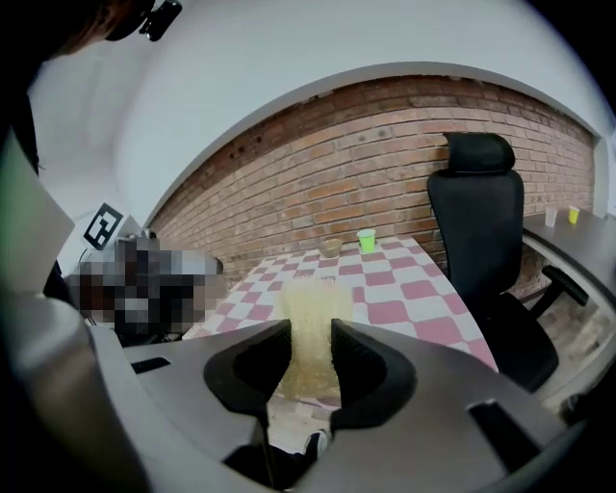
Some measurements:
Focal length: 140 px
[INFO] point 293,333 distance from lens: 4 in
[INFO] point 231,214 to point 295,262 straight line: 22 in
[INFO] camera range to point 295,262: 28 in
